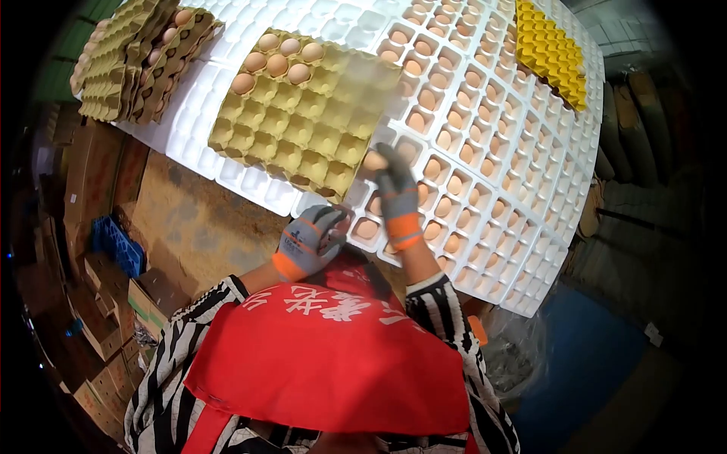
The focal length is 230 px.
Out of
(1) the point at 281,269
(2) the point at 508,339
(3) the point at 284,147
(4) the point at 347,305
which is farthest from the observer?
(2) the point at 508,339

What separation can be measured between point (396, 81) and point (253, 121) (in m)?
0.280

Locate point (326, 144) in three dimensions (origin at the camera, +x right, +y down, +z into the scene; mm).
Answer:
(-70, -136, 400)

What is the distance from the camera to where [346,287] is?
1.320ft

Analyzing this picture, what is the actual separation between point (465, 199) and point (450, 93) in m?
0.223

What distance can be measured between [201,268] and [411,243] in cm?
152.0

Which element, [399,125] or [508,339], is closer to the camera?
[399,125]

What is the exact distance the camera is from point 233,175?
0.461 metres

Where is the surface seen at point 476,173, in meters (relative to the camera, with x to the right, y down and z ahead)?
(0.232, -0.098, 0.437)

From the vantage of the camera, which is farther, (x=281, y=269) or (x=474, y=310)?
(x=474, y=310)

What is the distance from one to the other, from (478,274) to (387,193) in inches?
12.97

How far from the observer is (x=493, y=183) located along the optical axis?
0.446 meters

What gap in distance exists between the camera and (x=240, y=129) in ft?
1.249

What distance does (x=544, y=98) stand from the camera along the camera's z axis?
41.8cm

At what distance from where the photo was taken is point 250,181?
47.1cm

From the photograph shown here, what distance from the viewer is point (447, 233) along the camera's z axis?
461 mm

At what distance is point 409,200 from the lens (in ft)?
1.139

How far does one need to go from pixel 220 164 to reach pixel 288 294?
319mm

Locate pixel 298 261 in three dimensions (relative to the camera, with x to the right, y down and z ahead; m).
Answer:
(-0.104, 0.066, 0.352)

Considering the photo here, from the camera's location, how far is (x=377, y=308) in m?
0.272

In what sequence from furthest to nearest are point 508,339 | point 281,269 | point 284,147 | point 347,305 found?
point 508,339 → point 284,147 → point 281,269 → point 347,305

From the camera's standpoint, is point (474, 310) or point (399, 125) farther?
point (474, 310)

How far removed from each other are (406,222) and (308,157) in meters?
0.210
